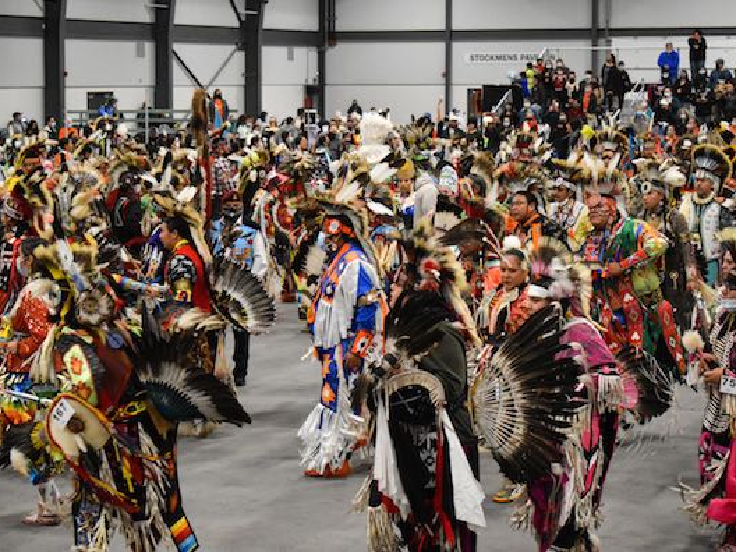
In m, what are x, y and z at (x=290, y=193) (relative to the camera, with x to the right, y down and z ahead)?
(-0.64, -0.69, 11.34)

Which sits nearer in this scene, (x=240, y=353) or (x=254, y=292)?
(x=254, y=292)

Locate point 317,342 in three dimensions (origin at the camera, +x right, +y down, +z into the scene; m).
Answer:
(-0.27, 0.35, 7.15)

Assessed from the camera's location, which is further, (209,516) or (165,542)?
(209,516)

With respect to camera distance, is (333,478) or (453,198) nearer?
(333,478)

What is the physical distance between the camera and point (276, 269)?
11451 mm

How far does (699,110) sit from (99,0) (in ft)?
39.1

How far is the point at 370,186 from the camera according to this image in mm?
7122

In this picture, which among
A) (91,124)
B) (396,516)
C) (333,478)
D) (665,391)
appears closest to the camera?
(396,516)

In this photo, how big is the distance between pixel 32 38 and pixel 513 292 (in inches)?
829

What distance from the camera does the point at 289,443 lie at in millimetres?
8049

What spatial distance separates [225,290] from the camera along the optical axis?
7.42m

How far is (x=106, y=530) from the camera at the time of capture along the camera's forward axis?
16.5ft

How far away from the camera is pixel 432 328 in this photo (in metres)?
4.61

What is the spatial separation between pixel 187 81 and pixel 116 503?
2512 centimetres

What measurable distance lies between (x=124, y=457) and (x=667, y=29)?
91.1 ft

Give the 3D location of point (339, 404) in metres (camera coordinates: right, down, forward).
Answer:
(-0.15, 0.68, 7.24)

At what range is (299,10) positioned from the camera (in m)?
32.7

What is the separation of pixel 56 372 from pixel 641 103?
20.0m

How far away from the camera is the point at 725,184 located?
1018 cm

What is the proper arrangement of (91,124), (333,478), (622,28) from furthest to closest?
(622,28)
(91,124)
(333,478)

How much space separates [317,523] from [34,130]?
12470 mm

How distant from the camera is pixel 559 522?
5266 mm
